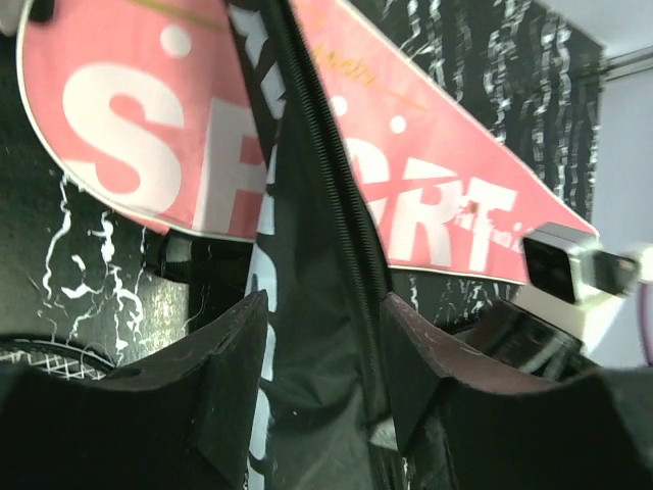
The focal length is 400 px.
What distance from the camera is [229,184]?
30.3 cm

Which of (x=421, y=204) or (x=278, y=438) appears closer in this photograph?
(x=278, y=438)

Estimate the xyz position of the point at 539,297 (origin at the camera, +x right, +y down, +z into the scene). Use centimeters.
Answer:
(13.6, 3.1, 25.4)

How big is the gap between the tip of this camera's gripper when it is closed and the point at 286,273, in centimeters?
7.6

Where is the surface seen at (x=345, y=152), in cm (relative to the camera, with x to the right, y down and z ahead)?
(0.8, -4.5, 18.8)

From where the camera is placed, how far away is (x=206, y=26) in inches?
11.32

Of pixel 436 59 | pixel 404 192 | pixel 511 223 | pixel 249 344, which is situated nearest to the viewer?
pixel 249 344

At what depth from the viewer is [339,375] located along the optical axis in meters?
0.21

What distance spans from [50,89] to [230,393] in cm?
24.9

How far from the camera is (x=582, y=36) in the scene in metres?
0.60

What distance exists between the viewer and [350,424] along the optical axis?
0.22 m

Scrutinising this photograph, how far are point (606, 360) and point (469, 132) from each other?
1.684 ft

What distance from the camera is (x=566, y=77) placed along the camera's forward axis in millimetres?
584

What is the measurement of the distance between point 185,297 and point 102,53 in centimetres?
18.0

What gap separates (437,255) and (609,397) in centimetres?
39.9

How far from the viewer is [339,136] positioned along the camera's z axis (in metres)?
0.19

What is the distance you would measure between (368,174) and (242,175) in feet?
0.40

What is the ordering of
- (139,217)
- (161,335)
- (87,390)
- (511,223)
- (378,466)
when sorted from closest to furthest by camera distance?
(87,390), (378,466), (139,217), (161,335), (511,223)

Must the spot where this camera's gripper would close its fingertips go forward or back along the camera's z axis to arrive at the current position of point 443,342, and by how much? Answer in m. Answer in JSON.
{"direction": "back", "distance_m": 0.055}

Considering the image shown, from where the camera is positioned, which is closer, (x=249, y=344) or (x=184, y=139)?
(x=249, y=344)

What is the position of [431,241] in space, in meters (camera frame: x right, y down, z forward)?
(0.107, -0.008, 0.415)

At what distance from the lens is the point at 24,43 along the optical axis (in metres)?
0.24

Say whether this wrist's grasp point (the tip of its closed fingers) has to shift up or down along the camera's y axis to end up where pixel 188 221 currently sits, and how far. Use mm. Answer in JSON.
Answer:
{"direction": "up", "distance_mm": 40}

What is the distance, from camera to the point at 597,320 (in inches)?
9.02

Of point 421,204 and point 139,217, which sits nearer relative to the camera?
point 139,217

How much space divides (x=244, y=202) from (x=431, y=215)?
0.651ft

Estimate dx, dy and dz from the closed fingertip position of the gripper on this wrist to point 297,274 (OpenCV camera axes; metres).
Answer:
(-0.015, -0.005, 0.069)
